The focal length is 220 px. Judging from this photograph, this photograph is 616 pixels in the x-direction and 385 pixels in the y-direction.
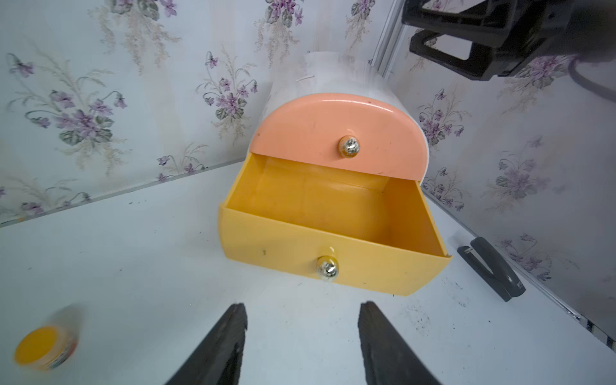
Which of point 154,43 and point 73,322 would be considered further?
point 154,43

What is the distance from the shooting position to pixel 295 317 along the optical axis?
1.008ft

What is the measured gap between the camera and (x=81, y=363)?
0.239 meters

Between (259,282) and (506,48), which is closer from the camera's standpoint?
(506,48)

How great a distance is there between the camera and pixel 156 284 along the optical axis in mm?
304

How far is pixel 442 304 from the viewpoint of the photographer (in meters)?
0.361

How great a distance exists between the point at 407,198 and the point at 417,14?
7.36 inches

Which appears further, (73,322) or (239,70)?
(239,70)

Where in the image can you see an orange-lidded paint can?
(45, 347)

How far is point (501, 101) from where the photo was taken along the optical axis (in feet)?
1.508

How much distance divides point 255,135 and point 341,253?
0.149m

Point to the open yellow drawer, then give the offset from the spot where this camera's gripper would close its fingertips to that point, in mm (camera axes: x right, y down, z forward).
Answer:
(283, 254), offset (-21, 11, 124)

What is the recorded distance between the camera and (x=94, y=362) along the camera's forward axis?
24.2cm

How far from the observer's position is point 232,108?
18.03 inches

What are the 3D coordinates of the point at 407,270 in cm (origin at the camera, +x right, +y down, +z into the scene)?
(10.2, 7.5, 21.3)

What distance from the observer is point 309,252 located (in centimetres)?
21.3

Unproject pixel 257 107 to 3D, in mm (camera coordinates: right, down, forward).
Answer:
(-105, -174, 490)

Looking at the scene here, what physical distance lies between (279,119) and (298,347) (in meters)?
0.271

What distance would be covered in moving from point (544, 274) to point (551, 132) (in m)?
0.294
